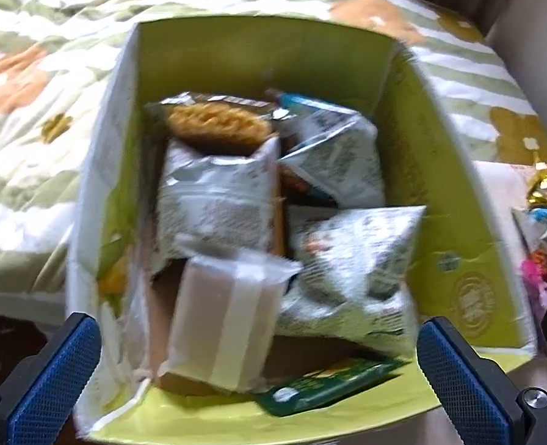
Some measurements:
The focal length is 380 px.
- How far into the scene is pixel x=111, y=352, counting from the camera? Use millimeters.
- about 188 mm
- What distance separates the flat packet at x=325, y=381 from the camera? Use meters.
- about 0.229 m
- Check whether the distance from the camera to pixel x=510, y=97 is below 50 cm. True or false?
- false
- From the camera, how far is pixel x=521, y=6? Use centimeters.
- about 101.7 cm
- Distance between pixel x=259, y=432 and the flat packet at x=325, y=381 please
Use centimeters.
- about 7.4 cm
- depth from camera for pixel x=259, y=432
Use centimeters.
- about 16.6 cm
